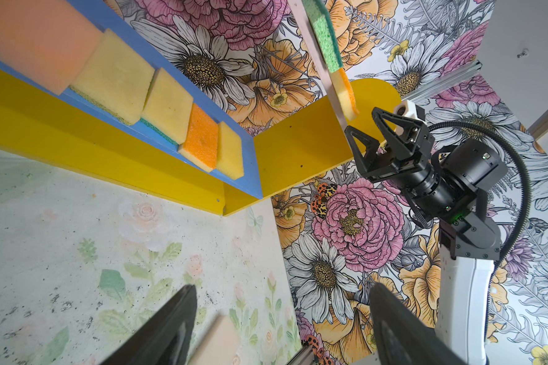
i need the depth for the green sponge @ (317, 13)
a) 9 inches
b) 4 inches
Answer: a)
Does aligning the hand with the green sponge @ (317, 13) involve moving right?
a) No
b) Yes
Answer: b)
Tell me the up/down offset of the green sponge @ (317, 13) relative to the end effector's line of sight in the wrist image.
a) up 5 inches
b) down 5 inches
Answer: a)
